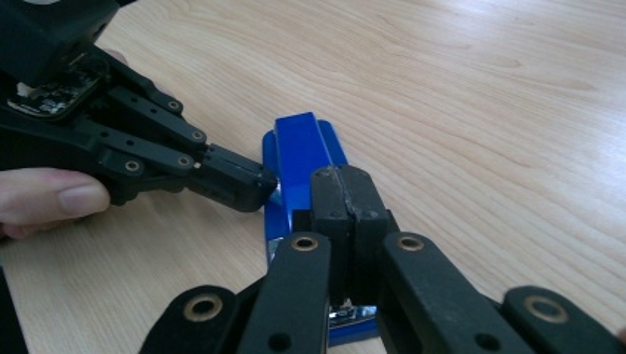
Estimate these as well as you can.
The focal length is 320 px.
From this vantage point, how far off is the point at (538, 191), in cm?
Approx. 17.7 centimetres
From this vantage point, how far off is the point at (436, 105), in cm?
Approx. 22.9 centimetres
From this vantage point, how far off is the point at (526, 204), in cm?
Approx. 17.3 centimetres
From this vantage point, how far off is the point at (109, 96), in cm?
Approx. 15.1 centimetres
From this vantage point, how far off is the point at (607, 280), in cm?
Approx. 14.5 centimetres
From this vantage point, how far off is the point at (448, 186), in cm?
Approx. 18.6 centimetres
